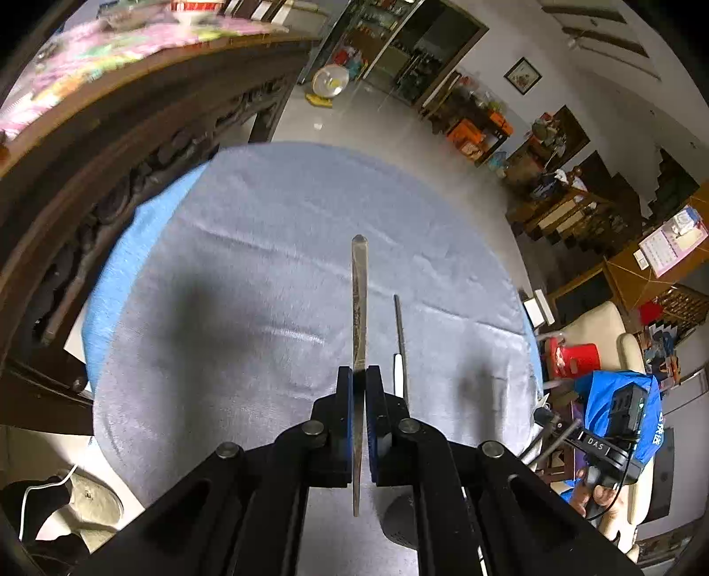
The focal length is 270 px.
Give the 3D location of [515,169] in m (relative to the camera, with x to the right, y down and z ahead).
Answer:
(2.811, -2.319, 3.692)

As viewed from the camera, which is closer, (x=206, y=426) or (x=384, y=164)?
(x=206, y=426)

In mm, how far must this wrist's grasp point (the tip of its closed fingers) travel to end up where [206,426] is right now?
197

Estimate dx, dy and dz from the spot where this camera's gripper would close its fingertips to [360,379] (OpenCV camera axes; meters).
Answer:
(0.003, -0.001, -0.013)

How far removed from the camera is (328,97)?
6.628 feet

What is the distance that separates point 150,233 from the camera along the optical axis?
10.60 inches

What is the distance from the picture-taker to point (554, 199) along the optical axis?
2345mm

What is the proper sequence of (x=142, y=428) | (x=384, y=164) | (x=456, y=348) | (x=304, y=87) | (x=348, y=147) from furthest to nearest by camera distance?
1. (x=304, y=87)
2. (x=348, y=147)
3. (x=384, y=164)
4. (x=456, y=348)
5. (x=142, y=428)

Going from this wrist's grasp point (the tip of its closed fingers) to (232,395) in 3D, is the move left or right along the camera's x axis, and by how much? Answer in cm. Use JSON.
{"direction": "left", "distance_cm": 12.6}

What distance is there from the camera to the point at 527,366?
0.553 meters

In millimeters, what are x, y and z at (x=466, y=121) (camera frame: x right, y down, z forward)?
(1731, -2786, 3206)

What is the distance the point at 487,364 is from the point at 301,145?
1.942 ft

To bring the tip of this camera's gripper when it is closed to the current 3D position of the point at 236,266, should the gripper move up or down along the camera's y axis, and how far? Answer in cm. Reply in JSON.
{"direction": "up", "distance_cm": 8.2}

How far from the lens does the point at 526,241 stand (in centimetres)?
267.0

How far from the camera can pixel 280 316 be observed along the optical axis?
0.322 meters

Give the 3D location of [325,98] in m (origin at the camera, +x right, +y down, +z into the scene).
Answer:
(-0.270, -1.958, 2.044)

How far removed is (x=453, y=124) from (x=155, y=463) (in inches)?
184.22

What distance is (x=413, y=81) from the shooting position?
362.2cm

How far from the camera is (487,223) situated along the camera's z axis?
98.20 inches

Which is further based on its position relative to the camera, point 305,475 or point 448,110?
point 448,110

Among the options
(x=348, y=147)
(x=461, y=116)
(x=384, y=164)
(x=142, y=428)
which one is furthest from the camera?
(x=461, y=116)

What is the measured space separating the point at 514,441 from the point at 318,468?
53.9 centimetres

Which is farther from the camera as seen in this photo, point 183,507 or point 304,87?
point 304,87

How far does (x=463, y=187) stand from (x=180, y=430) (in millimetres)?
3154

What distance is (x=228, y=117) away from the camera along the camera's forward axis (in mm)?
391

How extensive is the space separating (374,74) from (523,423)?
525.9cm

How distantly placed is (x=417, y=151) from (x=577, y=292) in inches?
84.98
